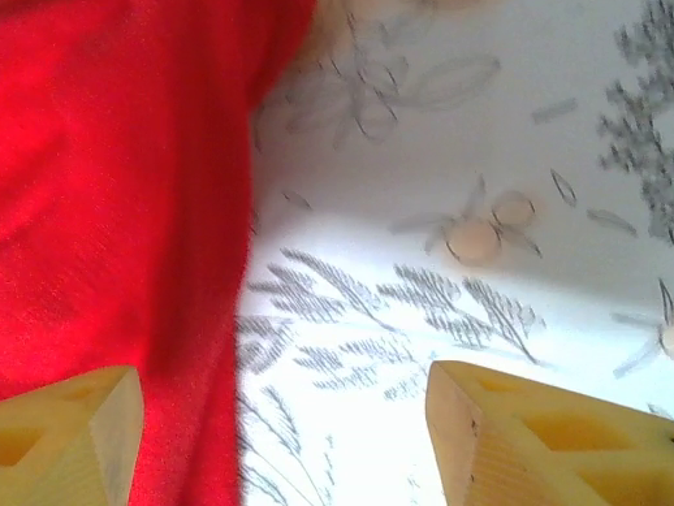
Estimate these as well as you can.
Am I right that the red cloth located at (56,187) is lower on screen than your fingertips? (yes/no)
No.
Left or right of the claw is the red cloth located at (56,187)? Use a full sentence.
Horizontally, the red cloth is offset from the gripper to the left.
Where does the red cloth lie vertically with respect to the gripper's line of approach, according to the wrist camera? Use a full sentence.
Measured in the wrist cam image, the red cloth's vertical distance from the end effector's aim line is 22 mm up.
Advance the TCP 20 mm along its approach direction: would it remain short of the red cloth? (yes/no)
Yes
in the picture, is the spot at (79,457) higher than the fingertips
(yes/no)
No.
